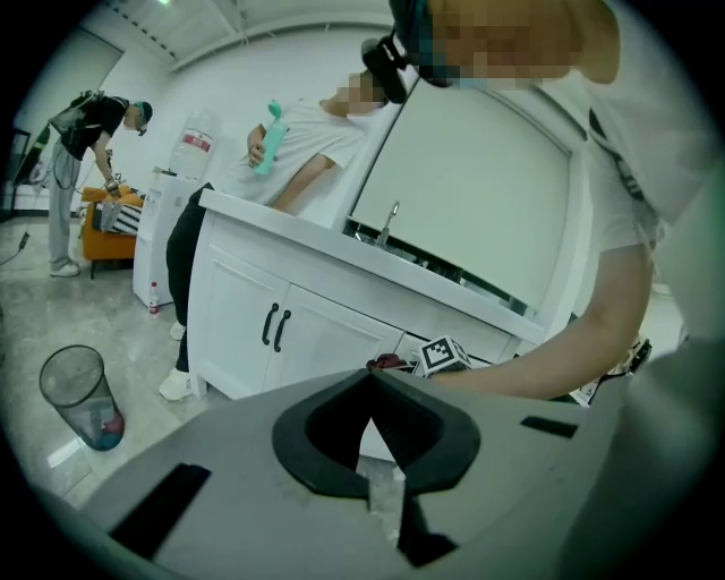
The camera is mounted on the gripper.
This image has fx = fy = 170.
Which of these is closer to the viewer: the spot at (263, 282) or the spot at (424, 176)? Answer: The spot at (263, 282).
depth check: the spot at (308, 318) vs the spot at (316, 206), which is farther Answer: The spot at (316, 206) is farther.
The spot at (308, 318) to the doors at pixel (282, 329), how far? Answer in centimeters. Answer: 8.1 centimetres
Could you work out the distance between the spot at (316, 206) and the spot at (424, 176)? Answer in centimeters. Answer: 68.7 centimetres or so.
